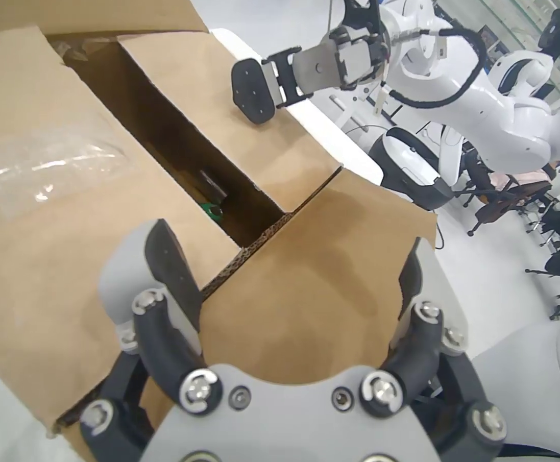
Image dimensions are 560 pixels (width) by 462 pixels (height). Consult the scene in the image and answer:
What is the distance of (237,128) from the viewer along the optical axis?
0.765ft

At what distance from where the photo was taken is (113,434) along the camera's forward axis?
2.48 inches

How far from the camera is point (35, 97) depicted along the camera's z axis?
0.14m

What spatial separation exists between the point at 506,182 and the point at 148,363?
2.87 meters

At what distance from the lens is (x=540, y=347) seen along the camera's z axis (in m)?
0.32

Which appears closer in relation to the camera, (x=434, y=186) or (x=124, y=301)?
(x=124, y=301)

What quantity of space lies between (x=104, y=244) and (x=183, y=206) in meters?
0.04

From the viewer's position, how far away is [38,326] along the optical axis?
4.09 inches

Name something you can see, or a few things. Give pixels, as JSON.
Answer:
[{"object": "clear plastic bag", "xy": [35, 166]}]

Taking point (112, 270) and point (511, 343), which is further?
point (511, 343)

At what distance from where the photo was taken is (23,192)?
0.12 meters

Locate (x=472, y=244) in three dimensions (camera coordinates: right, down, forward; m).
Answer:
(1.873, 0.137, 2.244)

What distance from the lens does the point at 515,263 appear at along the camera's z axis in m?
2.47

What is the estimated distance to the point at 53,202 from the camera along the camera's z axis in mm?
123

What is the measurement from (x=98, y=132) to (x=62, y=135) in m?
0.02

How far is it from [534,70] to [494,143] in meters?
1.34

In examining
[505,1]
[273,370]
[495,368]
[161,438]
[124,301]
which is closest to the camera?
[161,438]

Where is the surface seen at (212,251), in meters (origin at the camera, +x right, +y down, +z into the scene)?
(-0.040, 0.012, 0.147)
